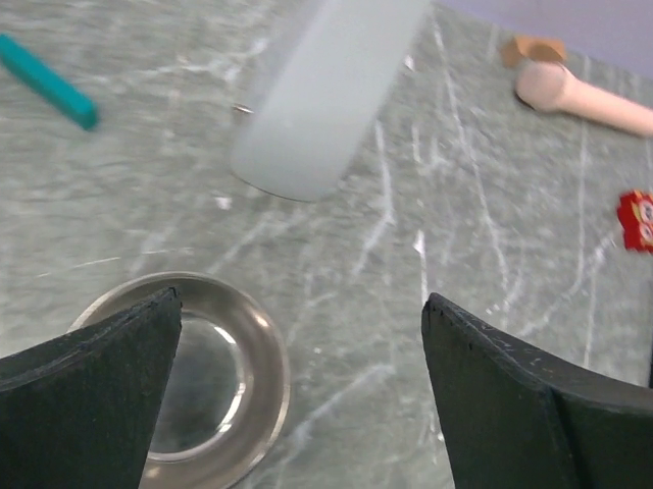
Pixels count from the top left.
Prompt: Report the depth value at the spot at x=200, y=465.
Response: 288 millimetres

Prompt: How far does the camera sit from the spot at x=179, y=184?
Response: 331 millimetres

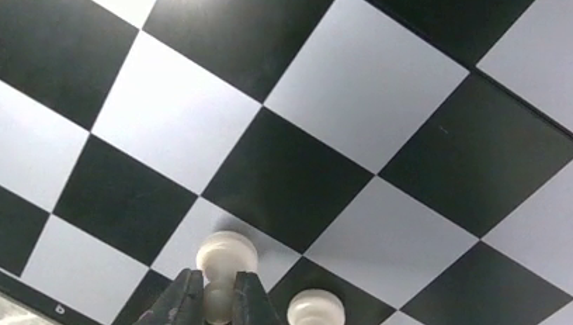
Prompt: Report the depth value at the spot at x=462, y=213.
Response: 149 millimetres

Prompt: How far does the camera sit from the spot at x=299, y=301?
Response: 166 millimetres

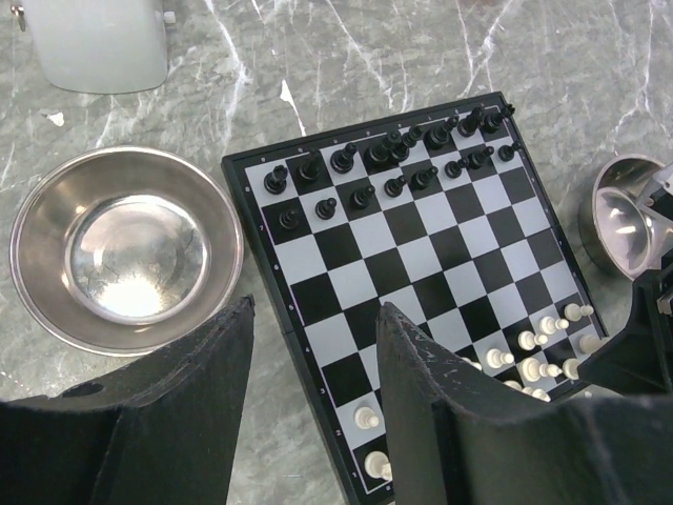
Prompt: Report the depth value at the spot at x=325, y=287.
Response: 347 millimetres

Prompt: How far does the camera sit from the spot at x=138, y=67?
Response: 329 millimetres

